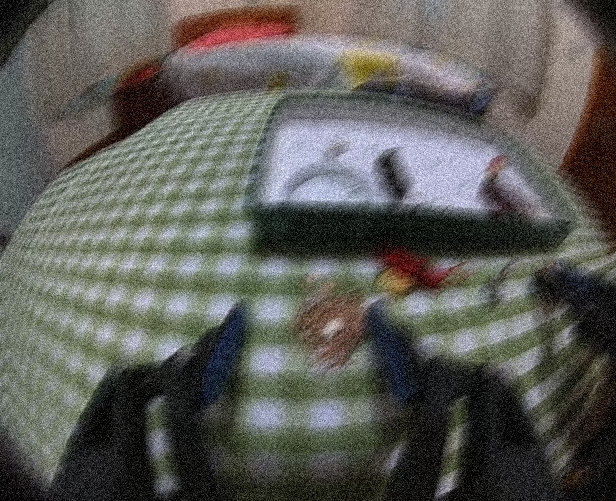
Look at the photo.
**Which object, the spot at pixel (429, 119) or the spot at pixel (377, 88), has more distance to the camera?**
The spot at pixel (377, 88)

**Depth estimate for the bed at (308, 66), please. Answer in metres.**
About 0.475 m

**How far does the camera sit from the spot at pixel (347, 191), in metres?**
About 0.190 m

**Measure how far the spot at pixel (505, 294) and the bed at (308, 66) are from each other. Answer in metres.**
About 0.625 m

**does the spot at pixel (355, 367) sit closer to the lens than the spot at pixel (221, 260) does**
Yep

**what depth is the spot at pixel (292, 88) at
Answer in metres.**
About 0.558 m

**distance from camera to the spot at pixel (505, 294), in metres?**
About 0.132 m

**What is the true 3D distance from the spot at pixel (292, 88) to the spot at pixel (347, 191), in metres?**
About 0.550 m

